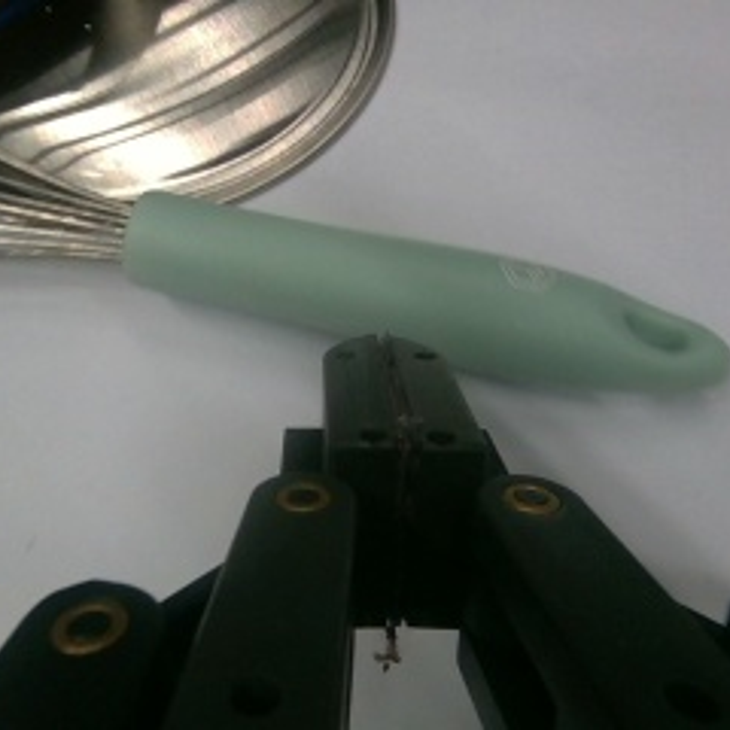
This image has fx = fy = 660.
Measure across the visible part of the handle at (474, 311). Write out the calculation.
Real size ≈ 13.1 cm
Opposite edges: (128, 225), (727, 375)
Apparent size = √((727 − 128)² + (375 − 225)²) = 617 px
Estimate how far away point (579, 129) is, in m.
0.17
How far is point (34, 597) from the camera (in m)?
0.14
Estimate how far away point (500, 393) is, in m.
0.15
